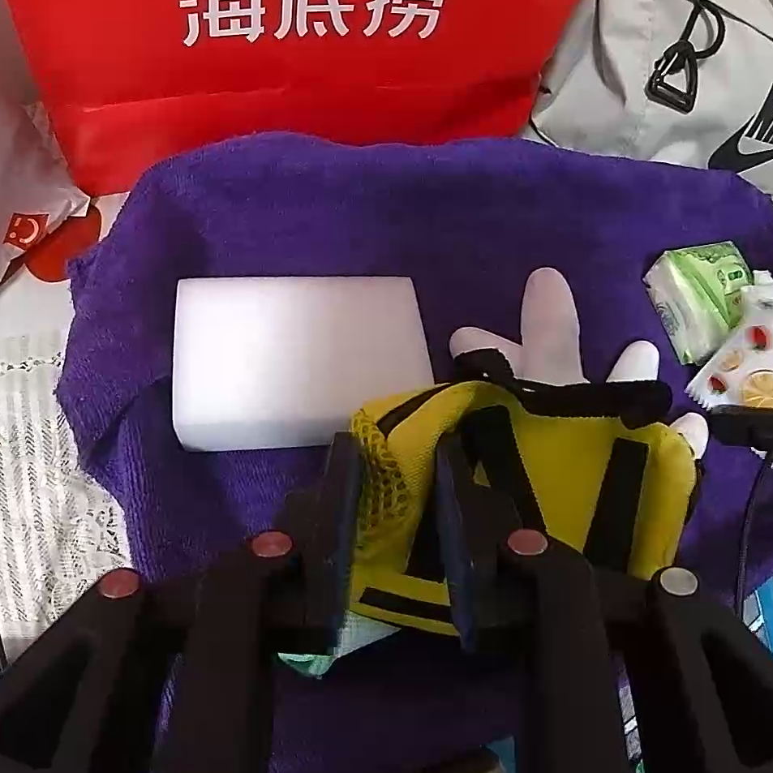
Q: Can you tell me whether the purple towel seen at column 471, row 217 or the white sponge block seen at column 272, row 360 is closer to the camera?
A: white sponge block
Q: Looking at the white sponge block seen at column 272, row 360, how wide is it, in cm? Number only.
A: 5.2
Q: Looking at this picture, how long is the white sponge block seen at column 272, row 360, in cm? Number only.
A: 7.7
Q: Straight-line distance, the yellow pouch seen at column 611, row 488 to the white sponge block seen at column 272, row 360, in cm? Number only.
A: 10.4
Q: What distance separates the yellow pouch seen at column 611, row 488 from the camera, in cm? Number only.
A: 12.7
